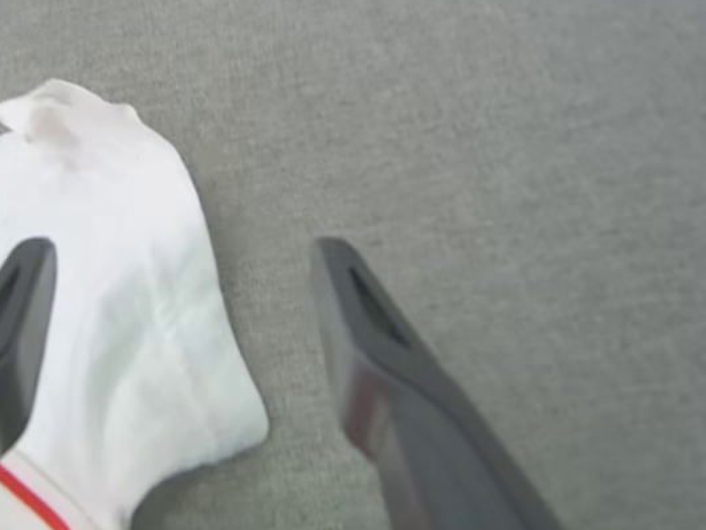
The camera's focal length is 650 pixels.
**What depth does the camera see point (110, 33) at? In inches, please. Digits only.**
8.5

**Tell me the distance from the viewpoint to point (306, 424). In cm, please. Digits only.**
15.5

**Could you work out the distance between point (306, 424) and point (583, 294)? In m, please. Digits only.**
0.072

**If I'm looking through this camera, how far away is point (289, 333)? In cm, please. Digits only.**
16.3

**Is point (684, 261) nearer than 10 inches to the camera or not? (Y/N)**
Y.

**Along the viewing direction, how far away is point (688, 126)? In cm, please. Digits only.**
19.2

